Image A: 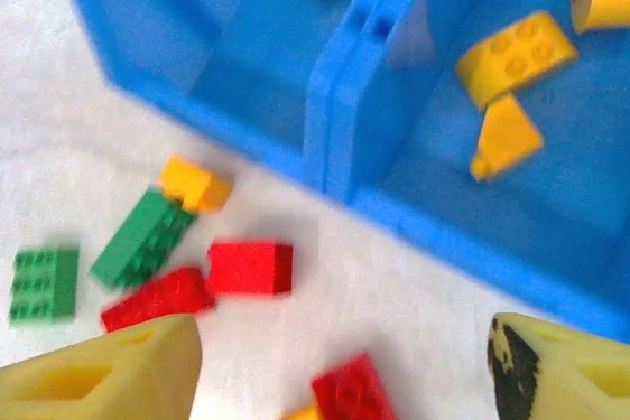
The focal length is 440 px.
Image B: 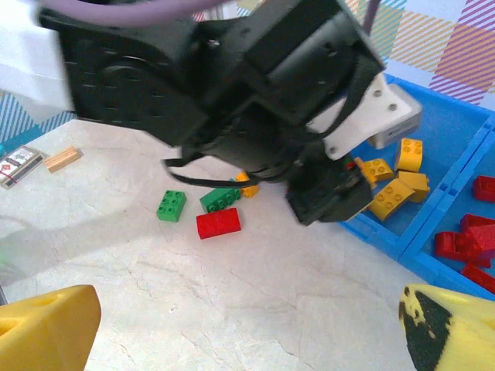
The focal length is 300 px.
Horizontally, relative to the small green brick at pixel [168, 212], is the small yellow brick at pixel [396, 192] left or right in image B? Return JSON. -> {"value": "right"}
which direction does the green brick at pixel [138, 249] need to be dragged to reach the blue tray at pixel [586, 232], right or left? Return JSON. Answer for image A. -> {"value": "right"}
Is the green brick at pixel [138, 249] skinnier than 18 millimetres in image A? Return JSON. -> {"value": false}
